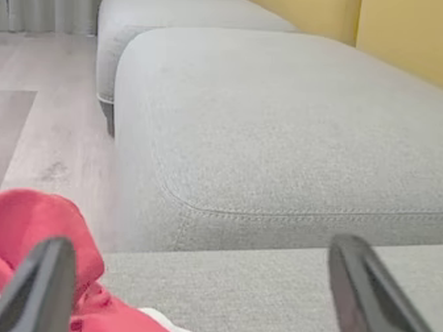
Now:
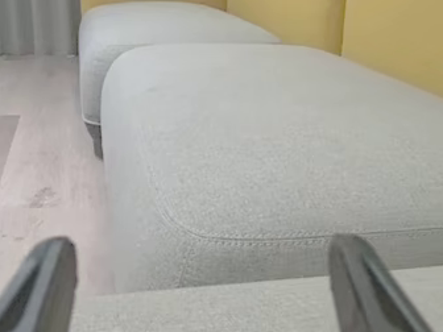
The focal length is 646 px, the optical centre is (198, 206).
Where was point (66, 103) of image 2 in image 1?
[83, 82]
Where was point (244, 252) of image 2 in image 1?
[236, 225]
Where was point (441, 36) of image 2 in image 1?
out of view
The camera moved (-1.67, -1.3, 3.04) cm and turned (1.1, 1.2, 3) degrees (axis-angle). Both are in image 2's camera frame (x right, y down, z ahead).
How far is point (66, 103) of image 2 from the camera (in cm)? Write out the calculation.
In image 1: (83, 82)
Lens distortion: small
With the camera's turn undone = (83, 82) rotated by (-1.1, -1.2, -3) degrees = (63, 101)
Shift in x = 63 − 66 = -3 px, too small to triangulate
Depth by eye ≈ 241.0 cm
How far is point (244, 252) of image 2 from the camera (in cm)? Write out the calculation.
In image 1: (236, 225)
Lens distortion: small
With the camera's turn undone = (236, 225) rotated by (-1.1, -1.2, -3) degrees = (224, 236)
Shift in x = 224 − 244 = -20 px
Pixels from centre = 224 − 198 = 26 px
Depth = (focal length × move right − pixels from centre × move ahead) ÷ shift = (646 × (-1.67) − 26 × 3.04) ÷ (-20) = (-1078.82 − 79.04) ÷ (-20) = -1157.86 ÷ (-20) = 57.9 cm
